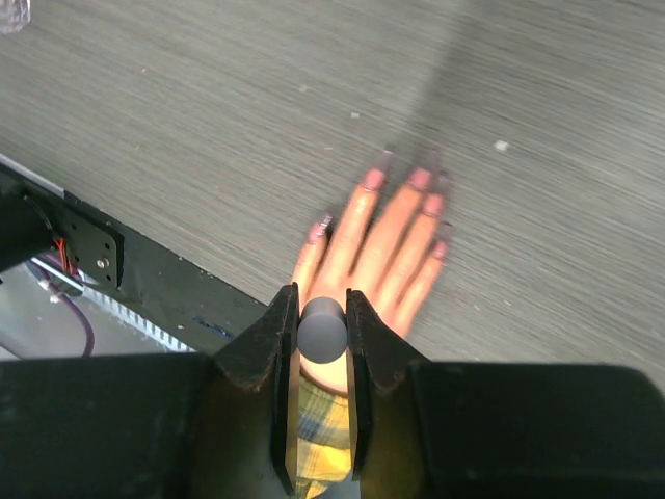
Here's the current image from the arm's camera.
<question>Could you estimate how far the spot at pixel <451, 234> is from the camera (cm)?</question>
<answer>23.7 cm</answer>
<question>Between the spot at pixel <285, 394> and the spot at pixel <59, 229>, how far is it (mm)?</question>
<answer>398 mm</answer>
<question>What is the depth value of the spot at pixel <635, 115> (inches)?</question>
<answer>7.0 in</answer>
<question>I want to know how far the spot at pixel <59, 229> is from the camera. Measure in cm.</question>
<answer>38.2 cm</answer>
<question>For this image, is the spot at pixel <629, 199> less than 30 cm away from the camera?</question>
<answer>Yes</answer>
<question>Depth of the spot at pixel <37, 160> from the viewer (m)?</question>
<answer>0.360 m</answer>
